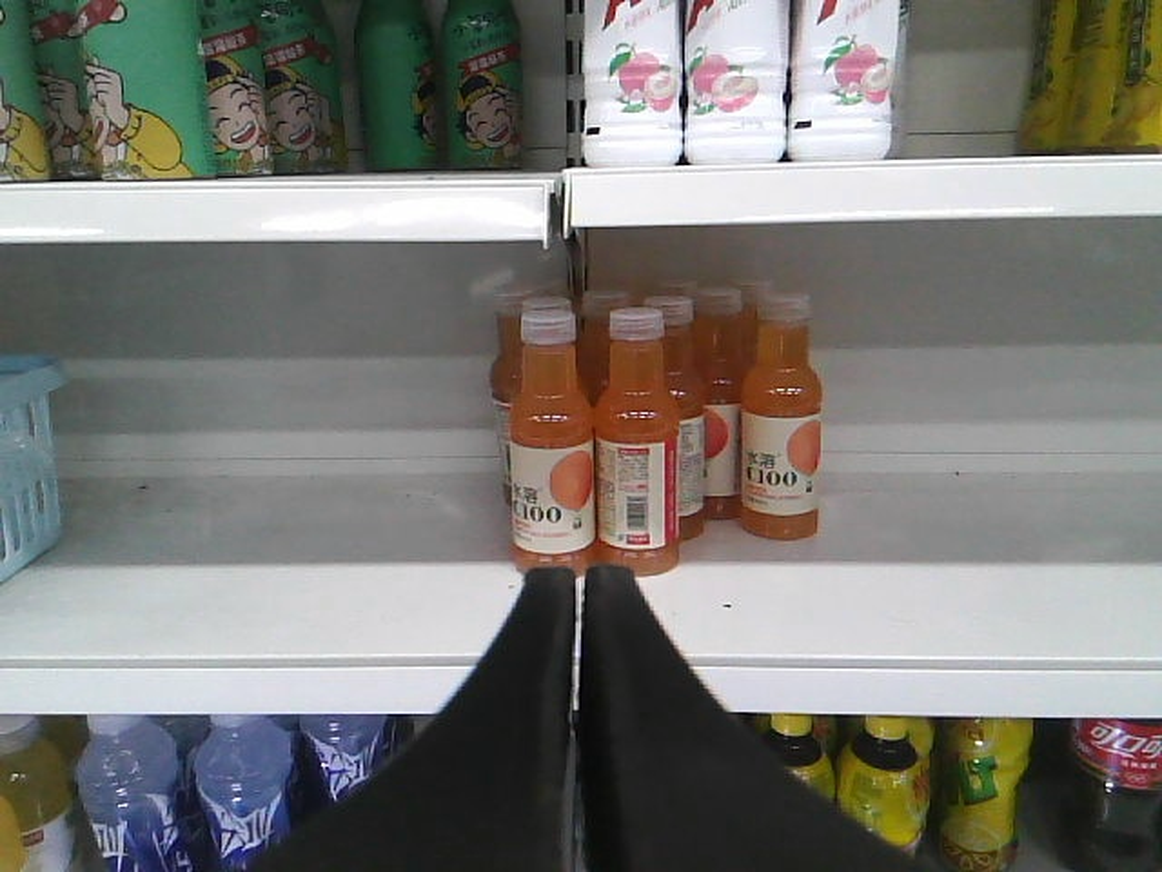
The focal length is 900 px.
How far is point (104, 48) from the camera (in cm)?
50.3
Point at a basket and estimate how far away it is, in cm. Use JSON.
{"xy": [29, 498], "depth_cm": 69.9}
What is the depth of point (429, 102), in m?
0.754
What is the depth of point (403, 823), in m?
0.063
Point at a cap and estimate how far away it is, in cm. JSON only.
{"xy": [630, 326], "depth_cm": 64.1}
